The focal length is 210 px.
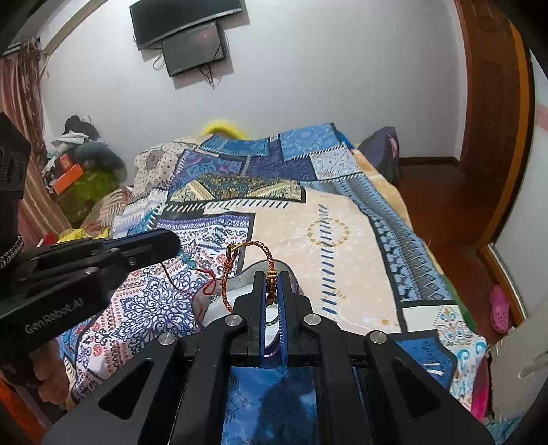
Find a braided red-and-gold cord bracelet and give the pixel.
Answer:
(253, 249)

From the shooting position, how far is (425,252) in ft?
0.72

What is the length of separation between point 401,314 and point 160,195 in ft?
1.87

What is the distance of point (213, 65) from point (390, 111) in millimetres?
1238

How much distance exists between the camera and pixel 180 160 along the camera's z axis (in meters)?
0.58

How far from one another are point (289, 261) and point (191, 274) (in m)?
0.12

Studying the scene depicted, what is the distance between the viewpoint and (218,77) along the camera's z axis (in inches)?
42.20

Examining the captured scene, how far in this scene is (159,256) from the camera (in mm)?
119

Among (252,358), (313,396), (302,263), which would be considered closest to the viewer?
(252,358)

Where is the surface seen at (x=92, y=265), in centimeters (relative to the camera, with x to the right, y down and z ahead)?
(-8.5, 1.9, 7.6)

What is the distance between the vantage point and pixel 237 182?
37.0cm

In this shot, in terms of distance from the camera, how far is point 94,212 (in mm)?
943

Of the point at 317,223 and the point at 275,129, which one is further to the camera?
the point at 275,129

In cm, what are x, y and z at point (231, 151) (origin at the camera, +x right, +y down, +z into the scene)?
(-12.8, -27.1, 72.1)

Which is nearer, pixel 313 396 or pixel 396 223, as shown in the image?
pixel 313 396

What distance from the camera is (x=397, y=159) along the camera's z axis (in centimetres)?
111.5

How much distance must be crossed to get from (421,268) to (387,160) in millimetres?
1170

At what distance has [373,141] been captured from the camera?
117.9cm
